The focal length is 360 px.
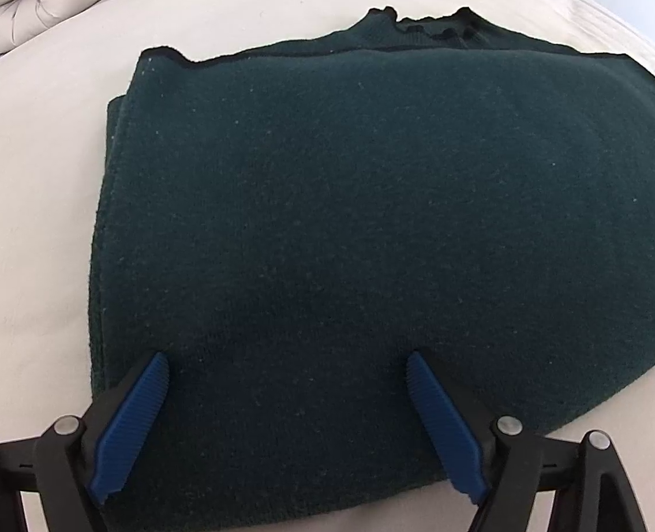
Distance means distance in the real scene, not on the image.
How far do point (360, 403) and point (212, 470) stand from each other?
4.8cm

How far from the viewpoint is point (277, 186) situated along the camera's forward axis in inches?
4.97

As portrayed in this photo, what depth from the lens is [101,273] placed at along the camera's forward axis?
108 millimetres

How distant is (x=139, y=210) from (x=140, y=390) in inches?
2.76

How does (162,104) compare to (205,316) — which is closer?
(205,316)

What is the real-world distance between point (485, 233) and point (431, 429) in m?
0.071

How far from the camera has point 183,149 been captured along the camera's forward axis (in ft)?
0.438

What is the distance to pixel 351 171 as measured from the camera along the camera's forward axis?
129 mm

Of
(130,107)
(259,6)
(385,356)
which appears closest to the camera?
(385,356)

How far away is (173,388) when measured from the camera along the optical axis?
97 mm

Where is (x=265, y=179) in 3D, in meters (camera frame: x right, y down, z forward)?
(-0.023, -0.032, 0.127)

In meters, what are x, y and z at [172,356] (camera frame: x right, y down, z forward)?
(-0.048, 0.029, 0.101)

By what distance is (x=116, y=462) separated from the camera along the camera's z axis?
62 mm

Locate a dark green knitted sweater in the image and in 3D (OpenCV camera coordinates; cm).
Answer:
[371,228], at (1.5, -1.3, 12.0)

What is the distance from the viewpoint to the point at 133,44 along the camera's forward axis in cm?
28.5

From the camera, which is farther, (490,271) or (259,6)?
(259,6)

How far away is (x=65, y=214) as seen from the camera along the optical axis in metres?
0.151
